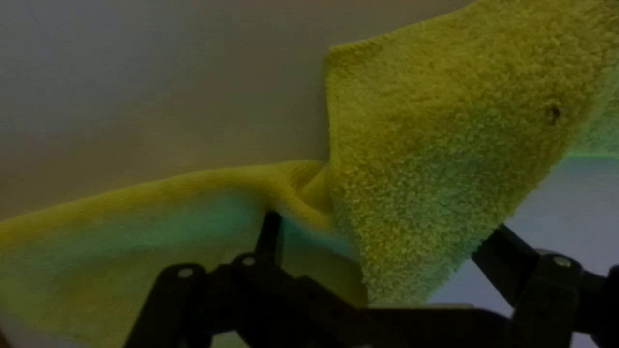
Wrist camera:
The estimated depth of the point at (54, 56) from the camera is seventeen centimetres.
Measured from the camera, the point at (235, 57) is sixteen centimetres away.
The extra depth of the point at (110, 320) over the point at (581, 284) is eight centimetres.
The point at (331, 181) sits fifteen centimetres from the camera.
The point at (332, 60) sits fifteen centimetres from the camera.
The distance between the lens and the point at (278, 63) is sixteen centimetres.
